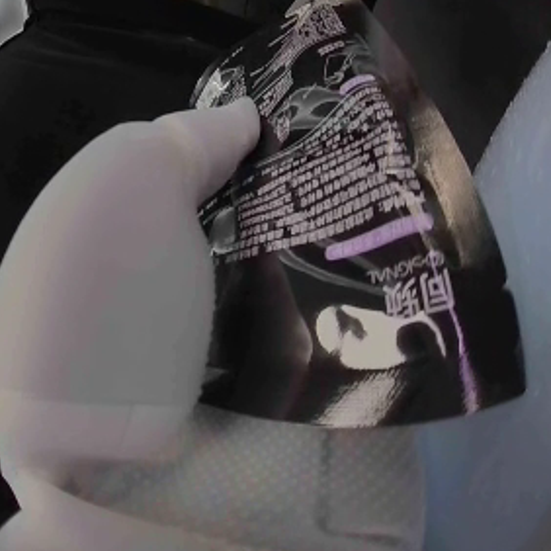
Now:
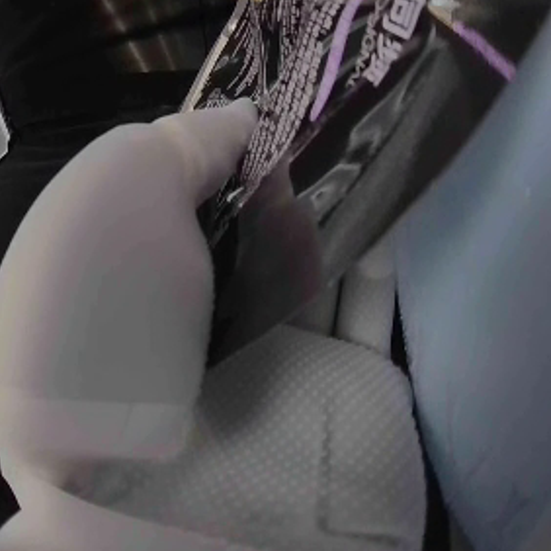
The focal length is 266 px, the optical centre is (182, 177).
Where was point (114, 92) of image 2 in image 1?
[142, 5]
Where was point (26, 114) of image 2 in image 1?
out of view
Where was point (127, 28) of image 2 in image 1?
out of view
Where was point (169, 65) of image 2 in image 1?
out of view
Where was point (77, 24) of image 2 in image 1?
out of view
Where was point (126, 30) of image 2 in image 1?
out of view
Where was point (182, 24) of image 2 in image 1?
out of view
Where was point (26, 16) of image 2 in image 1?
out of view
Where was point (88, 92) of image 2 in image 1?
out of view
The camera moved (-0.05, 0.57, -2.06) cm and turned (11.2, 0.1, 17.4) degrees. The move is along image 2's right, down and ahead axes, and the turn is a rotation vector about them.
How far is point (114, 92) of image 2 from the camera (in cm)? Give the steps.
Same point in image 1: (142, 5)
Lens distortion: too large to triangulate
Depth: about 118.3 cm
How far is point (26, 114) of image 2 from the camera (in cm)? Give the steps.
Same point in image 1: out of view, so can't triangulate
Depth: about 127.7 cm
